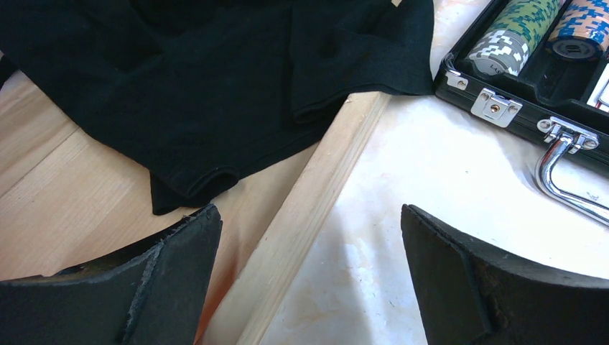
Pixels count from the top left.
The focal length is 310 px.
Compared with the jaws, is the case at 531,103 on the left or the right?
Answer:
right
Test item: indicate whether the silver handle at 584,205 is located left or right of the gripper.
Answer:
right
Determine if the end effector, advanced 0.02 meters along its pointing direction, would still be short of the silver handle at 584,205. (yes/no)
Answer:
Yes.
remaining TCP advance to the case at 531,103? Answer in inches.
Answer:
3.5
